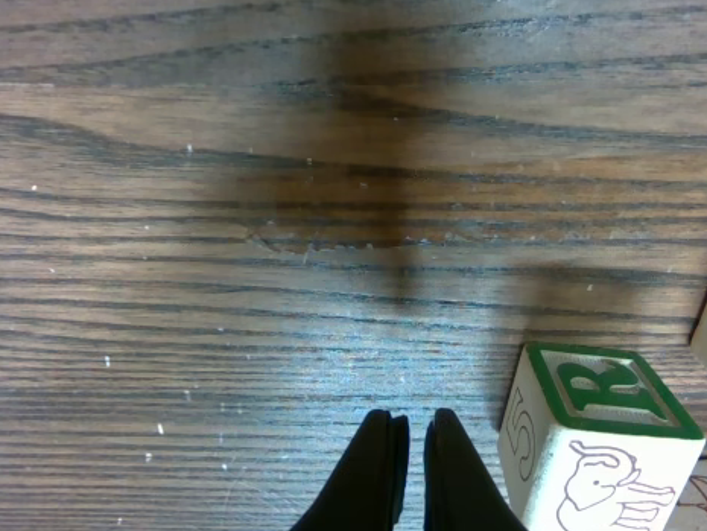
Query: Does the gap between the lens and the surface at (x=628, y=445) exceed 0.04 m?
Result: yes
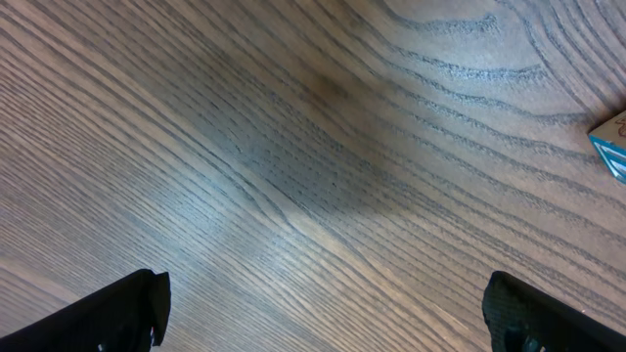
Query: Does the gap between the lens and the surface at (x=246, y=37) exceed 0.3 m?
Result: no
